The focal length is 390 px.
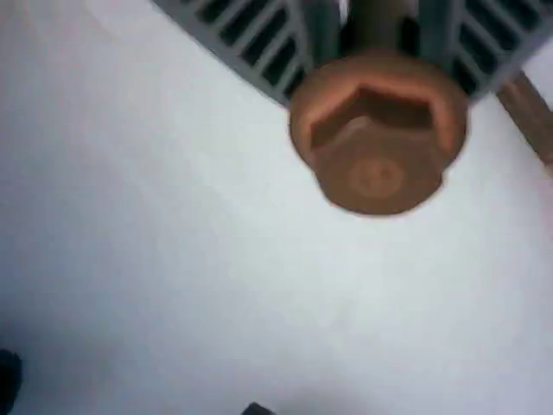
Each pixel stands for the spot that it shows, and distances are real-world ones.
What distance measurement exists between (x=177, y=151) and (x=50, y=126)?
0.07 meters

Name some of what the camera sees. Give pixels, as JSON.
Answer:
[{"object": "copper-brown bolt", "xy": [376, 139]}]

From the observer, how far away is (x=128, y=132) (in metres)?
0.21

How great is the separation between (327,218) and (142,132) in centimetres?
11.3

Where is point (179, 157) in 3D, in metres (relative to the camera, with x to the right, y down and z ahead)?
(-0.048, -0.025, 0.216)

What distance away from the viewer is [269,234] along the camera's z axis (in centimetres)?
23.2

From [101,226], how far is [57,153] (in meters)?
0.05

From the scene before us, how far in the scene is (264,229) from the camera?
0.758ft

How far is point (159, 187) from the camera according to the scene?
22.3 cm

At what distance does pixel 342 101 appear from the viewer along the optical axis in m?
0.06

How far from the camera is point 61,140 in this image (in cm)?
21.3

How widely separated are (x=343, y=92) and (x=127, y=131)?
173 mm

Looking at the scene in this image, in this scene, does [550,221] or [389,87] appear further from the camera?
[550,221]

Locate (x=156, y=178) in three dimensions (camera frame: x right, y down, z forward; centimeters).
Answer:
(-6.2, -1.3, 22.1)

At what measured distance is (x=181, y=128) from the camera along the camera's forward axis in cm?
21.0

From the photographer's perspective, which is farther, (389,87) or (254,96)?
(254,96)

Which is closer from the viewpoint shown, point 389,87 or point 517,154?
point 389,87

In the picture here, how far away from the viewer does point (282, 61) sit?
7.0 centimetres
